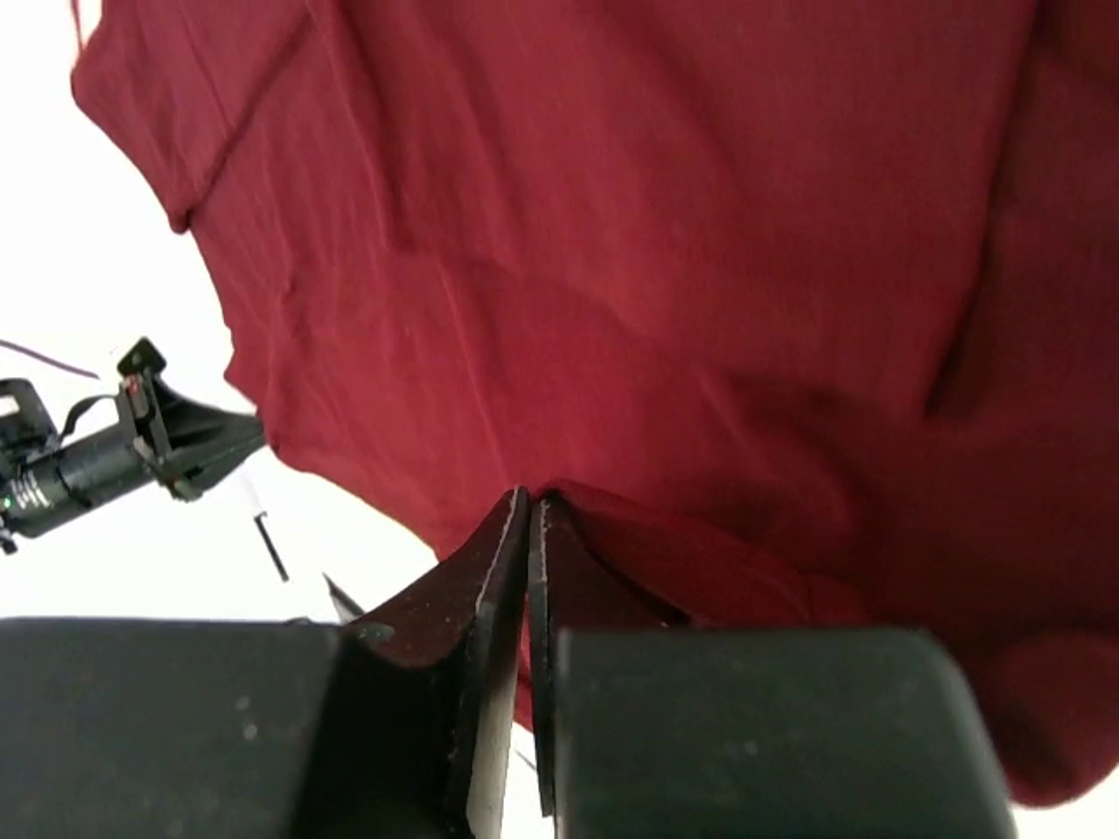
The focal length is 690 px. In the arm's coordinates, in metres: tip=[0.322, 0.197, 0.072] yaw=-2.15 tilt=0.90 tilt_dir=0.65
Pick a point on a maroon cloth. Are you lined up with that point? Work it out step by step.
Maroon cloth: at (747, 275)
Where the gripper would land if it went straight down: (692, 419)
Offset right in the picture: about 0.011 m
Offset up in the picture: about 0.044 m
Picture right, in the arm's axes = (cos(yaw), sin(yaw)) = (cos(-2.15), sin(-2.15)) = (-0.547, -0.837)
Picture up, in the arm's axes = (-sin(yaw), cos(yaw)) = (0.837, -0.547)
Move = offset right * picture right + offset up * picture up = 0.011 * (-0.547, -0.837) + 0.044 * (0.837, -0.547) = (0.031, -0.033) m
Target = tip + move = (0.322, 0.197) + (0.031, -0.033) = (0.353, 0.164) m
Distance to move = sqrt(0.031^2 + (-0.033)^2) = 0.045 m
Lined up (within 0.02 m)? 0.045 >= 0.02, so no
